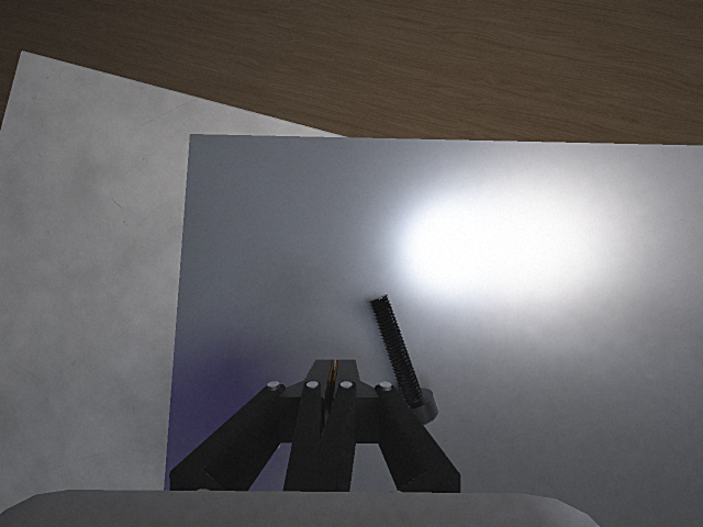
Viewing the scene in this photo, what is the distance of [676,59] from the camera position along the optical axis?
862 mm

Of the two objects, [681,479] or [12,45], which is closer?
[681,479]

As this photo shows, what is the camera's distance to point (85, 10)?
3.690ft

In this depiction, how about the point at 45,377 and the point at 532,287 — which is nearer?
the point at 532,287

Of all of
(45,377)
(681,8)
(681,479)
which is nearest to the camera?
(681,479)

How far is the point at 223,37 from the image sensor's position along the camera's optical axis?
1050 millimetres

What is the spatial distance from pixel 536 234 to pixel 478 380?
0.12 m

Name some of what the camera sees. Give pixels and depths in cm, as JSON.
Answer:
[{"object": "bolt", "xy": [402, 362], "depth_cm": 21.4}]

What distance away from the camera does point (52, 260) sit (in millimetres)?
279

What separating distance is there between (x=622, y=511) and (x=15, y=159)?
614mm

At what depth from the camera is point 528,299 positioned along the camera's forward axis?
223 millimetres

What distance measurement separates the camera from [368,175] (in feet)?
0.78

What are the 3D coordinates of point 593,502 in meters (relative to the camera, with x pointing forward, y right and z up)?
(0.217, 0.184, -0.181)

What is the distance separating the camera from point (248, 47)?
1.04 meters

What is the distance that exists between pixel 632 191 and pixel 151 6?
5.262ft

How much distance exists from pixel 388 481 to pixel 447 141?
283 millimetres

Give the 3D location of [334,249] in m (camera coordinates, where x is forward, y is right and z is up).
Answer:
(0.242, -0.014, 0.012)

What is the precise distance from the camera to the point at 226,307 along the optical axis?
255 millimetres
